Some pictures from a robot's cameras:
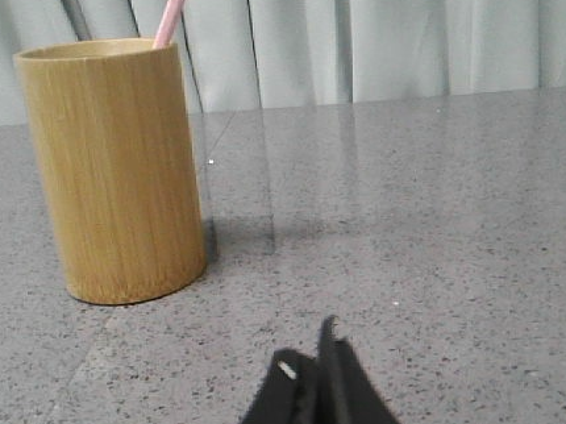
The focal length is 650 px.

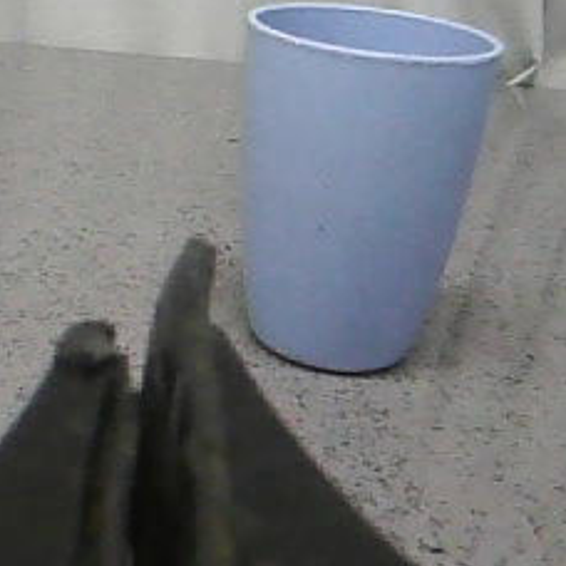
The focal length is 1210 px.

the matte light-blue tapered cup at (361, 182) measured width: 7 centimeters
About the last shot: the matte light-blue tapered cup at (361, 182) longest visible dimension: 12 centimeters
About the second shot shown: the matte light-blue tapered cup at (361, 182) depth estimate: 35 centimeters
